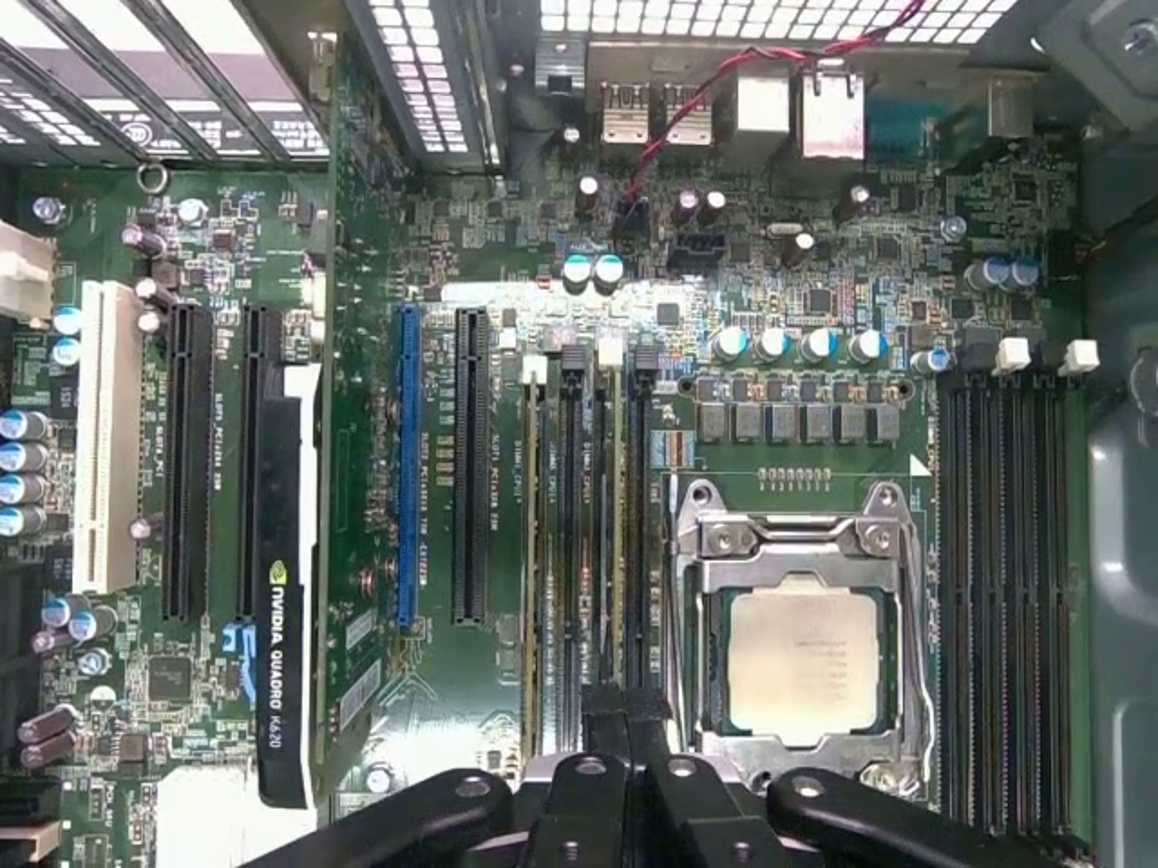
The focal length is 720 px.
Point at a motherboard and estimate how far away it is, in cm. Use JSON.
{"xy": [726, 442], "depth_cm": 21.3}
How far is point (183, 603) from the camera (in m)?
0.197
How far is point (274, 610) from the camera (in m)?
0.139
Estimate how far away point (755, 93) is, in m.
0.189
